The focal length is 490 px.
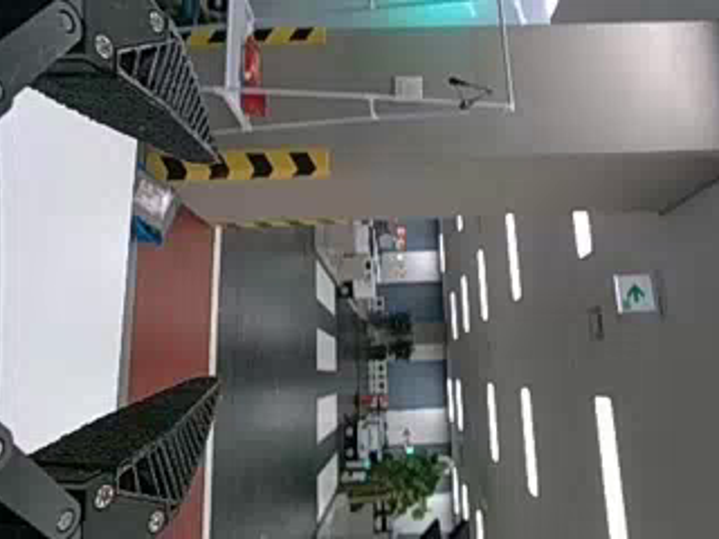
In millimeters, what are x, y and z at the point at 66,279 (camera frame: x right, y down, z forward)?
(-240, 8, 424)

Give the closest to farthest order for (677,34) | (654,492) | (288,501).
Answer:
(677,34) → (654,492) → (288,501)

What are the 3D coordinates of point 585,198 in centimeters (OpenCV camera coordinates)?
(122.8, -38.5, 254.6)

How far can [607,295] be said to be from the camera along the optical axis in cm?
354.3

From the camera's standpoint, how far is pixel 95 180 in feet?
1.53

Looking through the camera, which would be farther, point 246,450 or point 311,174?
point 246,450

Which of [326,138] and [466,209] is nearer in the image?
[326,138]

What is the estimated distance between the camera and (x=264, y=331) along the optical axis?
403.1 cm

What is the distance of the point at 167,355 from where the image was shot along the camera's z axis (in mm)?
2376

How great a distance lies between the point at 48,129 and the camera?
411mm

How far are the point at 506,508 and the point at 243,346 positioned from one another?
19.225ft

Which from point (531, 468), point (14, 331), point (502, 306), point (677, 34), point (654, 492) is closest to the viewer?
point (14, 331)

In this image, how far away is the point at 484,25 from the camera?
87.75 inches

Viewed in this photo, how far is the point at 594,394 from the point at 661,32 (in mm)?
2814

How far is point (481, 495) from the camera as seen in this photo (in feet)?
29.81

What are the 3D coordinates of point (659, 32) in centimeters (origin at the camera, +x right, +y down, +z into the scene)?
(140.1, -111.1, 213.8)

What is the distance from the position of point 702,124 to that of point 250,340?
306.0cm

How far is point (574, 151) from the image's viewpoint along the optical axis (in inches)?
80.27

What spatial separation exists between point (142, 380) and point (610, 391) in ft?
10.53

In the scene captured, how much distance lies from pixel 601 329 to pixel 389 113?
8.538ft

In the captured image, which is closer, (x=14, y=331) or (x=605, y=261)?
(x=14, y=331)

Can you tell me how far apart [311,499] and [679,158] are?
5.16 meters

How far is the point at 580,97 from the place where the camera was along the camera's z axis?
2091 millimetres
